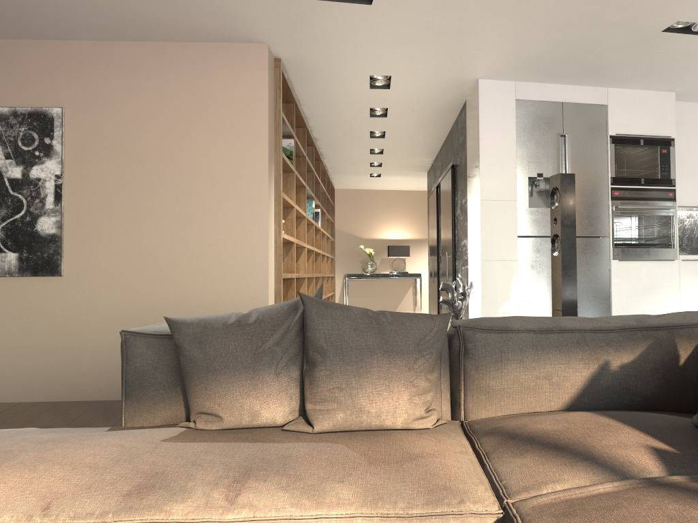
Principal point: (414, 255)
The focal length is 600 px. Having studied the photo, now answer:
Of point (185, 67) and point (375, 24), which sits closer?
point (375, 24)

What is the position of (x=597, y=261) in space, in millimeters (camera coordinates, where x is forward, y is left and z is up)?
(5281, -1607, -55)

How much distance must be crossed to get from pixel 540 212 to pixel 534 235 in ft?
0.68

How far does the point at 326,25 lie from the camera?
3.97 m

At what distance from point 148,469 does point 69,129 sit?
3.62 meters

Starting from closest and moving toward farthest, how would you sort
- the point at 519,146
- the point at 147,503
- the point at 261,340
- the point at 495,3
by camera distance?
the point at 147,503 < the point at 261,340 < the point at 495,3 < the point at 519,146

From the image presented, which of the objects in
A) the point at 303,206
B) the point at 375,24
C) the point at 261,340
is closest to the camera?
the point at 261,340

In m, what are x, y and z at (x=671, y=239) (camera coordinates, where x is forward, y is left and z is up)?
(5.46, -2.33, 0.15)

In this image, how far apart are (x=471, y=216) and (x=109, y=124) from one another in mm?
2997

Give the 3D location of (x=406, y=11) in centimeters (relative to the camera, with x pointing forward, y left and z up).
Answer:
(376, 5, 154)

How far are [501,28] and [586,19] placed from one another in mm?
552

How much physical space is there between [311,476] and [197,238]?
323 centimetres

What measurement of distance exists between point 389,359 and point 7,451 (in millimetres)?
973

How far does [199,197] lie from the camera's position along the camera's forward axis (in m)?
4.20

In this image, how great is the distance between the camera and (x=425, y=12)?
12.4 feet

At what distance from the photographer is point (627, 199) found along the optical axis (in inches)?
211

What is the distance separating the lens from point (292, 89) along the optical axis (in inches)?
206

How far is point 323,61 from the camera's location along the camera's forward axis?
464 cm

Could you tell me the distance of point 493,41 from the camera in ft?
14.0

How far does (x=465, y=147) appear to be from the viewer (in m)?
5.77

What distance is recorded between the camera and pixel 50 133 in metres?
4.12

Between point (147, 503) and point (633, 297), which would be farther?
point (633, 297)

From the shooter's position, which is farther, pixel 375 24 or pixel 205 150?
pixel 205 150
